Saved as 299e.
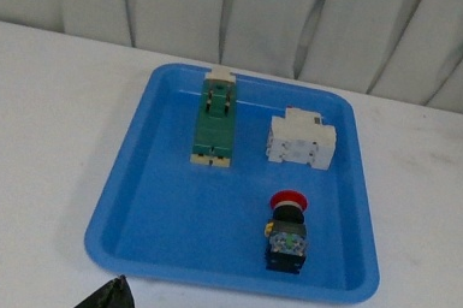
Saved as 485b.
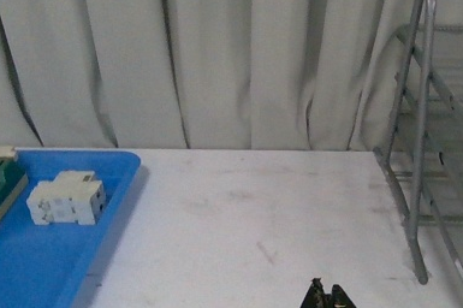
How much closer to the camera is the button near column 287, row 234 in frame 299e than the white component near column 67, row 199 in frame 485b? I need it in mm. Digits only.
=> 87
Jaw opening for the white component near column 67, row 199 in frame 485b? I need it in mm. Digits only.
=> 82
